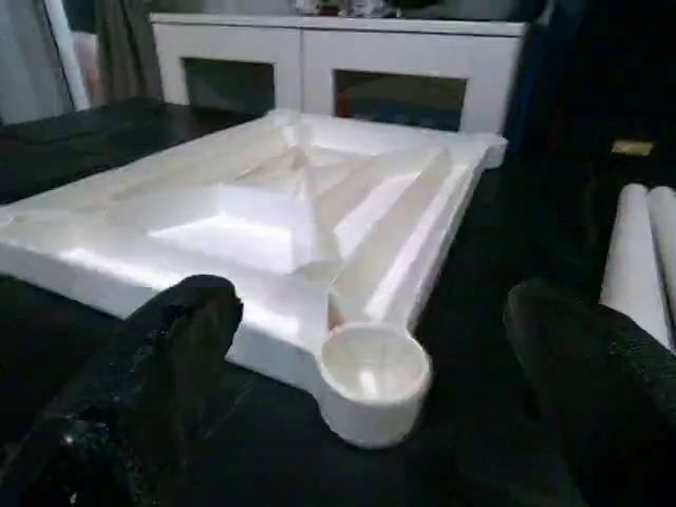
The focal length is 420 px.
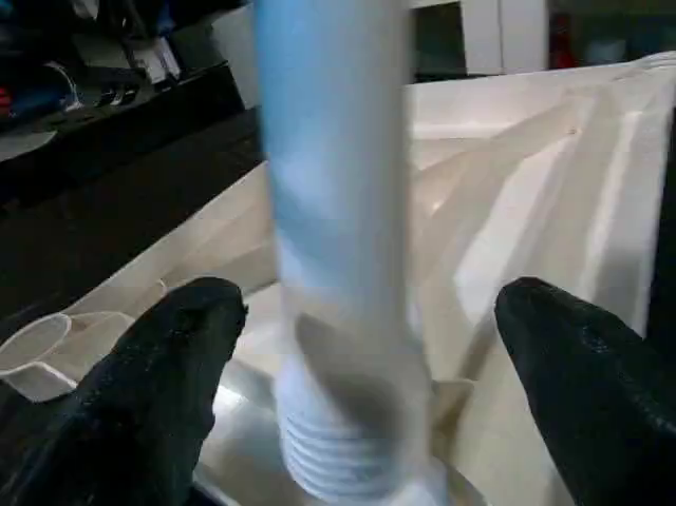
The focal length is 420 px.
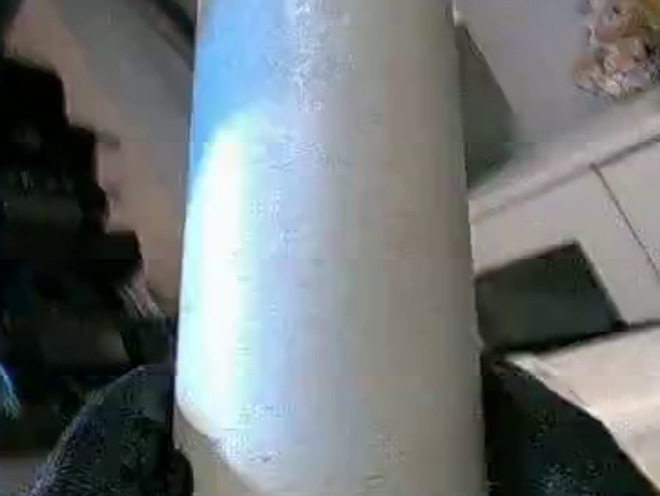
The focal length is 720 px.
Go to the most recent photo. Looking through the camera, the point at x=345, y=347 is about 8cm away.
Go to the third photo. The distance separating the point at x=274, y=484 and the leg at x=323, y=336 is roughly 2cm.
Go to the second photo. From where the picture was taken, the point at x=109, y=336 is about 30cm away.
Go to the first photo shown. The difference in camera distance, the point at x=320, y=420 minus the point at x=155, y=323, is 18cm.
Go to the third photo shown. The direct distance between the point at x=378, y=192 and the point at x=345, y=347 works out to 2cm.
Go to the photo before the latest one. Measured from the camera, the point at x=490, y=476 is 17cm away.
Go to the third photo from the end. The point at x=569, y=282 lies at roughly 40cm from the camera.
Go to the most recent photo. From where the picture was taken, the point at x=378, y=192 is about 9cm away.
